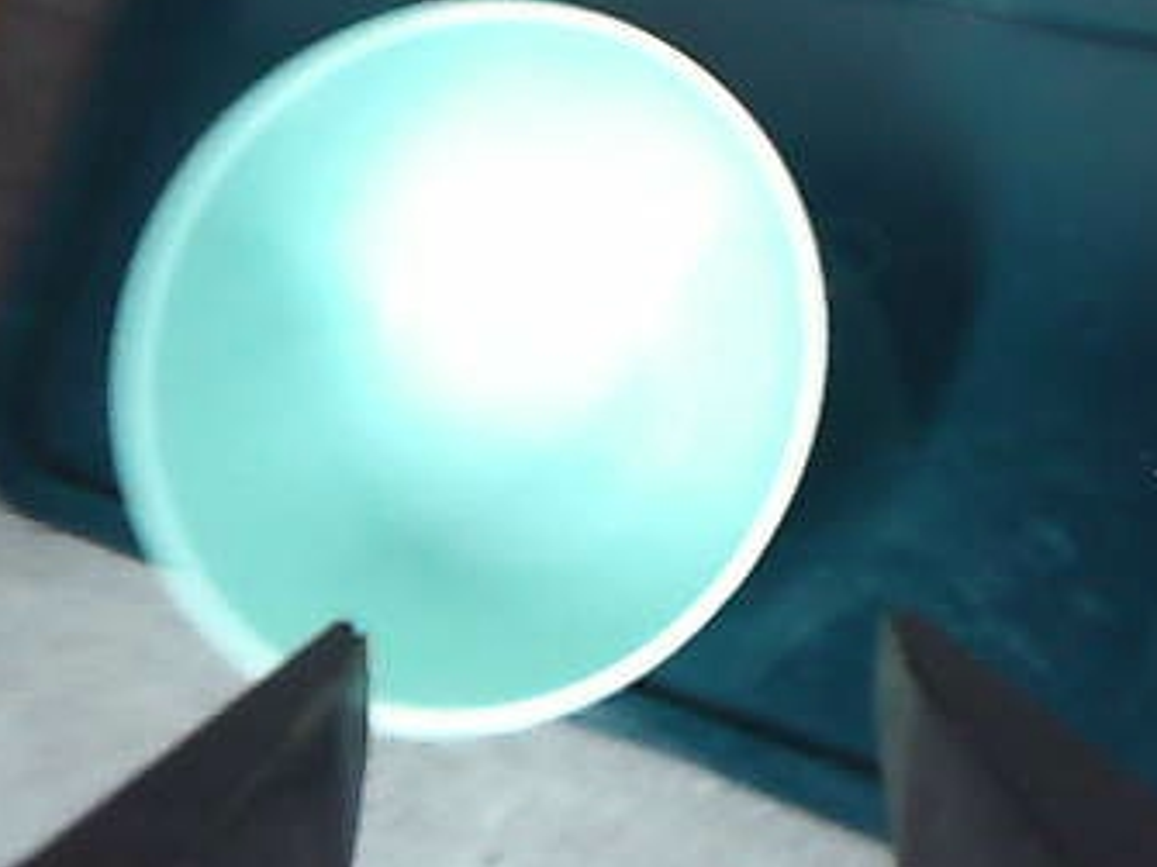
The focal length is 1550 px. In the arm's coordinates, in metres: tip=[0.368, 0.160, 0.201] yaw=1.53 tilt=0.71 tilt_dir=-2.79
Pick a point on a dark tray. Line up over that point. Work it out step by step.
Dark tray: pixel (1120, 212)
Going straight down, the gripper lands at: (906, 715)
Gap right in the picture: about 0.042 m
Gap up in the picture: about 0.089 m
Picture right, in the arm's axes = (cos(yaw), sin(yaw)) = (cos(1.53), sin(1.53)) = (0.041, 0.999)
Picture up, in the arm's axes = (-sin(yaw), cos(yaw)) = (-0.999, 0.041)
Move = gap right * picture right + gap up * picture up = 0.042 * (0.041, 0.999) + 0.089 * (-0.999, 0.041) = (-0.087, 0.046) m
New position = tip + move = (0.368, 0.160) + (-0.087, 0.046) = (0.281, 0.206) m
Length of the move = sqrt((-0.087)^2 + 0.046^2) = 0.098 m
Lined up to begin with (within 0.02 m)? 0.098 >= 0.02, so no
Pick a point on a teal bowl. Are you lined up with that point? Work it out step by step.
Teal bowl: pixel (467, 343)
Going straight down, the gripper lands at: (906, 715)
Gap right in the picture: about -0.083 m
Gap up in the picture: about 0.071 m
Picture right, in the arm's axes = (cos(yaw), sin(yaw)) = (cos(1.53), sin(1.53)) = (0.041, 0.999)
Picture up, in the arm's axes = (-sin(yaw), cos(yaw)) = (-0.999, 0.041)
Move = gap right * picture right + gap up * picture up = -0.083 * (0.041, 0.999) + 0.071 * (-0.999, 0.041) = (-0.074, -0.080) m
New position = tip + move = (0.368, 0.160) + (-0.074, -0.080) = (0.294, 0.080) m
Length of the move = sqrt((-0.074)^2 + (-0.080)^2) = 0.109 m
Lined up (within 0.02 m)? 0.109 >= 0.02, so no
